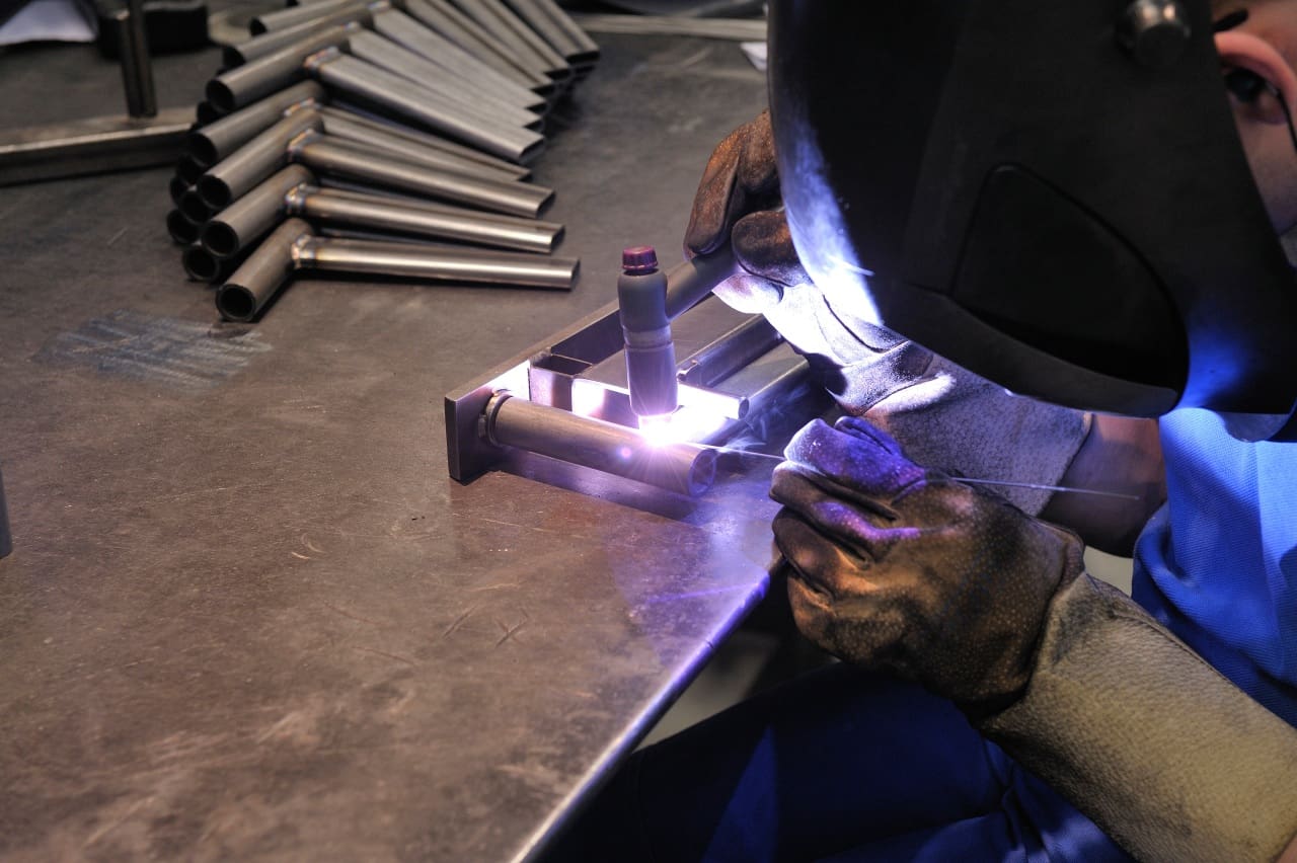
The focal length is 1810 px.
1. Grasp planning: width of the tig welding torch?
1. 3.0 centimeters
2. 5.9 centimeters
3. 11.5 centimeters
1. 3.0 centimeters
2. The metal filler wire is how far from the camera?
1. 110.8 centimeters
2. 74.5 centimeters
1. 110.8 centimeters
